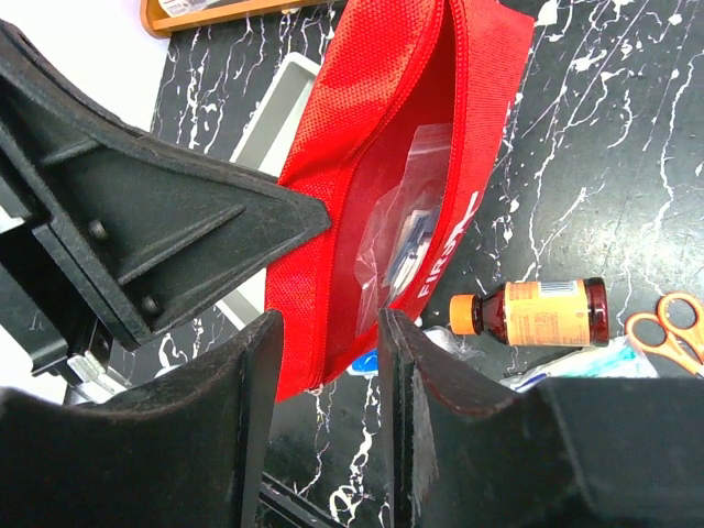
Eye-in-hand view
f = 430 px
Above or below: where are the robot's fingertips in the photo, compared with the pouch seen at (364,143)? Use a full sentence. In the photo, the robot's fingertips are below the pouch seen at (364,143).
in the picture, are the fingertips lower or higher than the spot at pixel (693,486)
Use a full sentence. The fingertips are higher in the picture.
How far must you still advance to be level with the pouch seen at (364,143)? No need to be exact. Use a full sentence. Counting only the direction the gripper points, the pouch seen at (364,143) is ahead of the jaw tips by 5 cm.
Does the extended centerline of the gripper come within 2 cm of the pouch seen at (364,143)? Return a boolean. false
